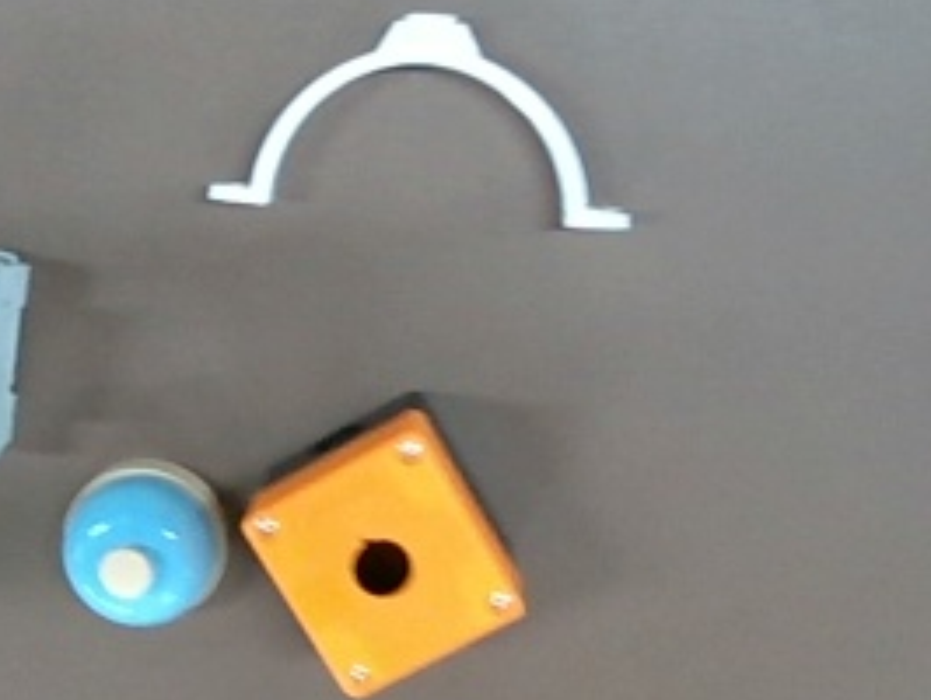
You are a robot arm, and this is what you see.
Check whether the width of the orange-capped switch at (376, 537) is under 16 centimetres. Yes.
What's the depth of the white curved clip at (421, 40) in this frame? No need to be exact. The white curved clip at (421, 40) sits about 49 centimetres away.
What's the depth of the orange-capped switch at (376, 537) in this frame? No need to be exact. The depth is 48 centimetres.
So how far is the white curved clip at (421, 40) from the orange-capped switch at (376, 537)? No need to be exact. Best guess: 18 centimetres.
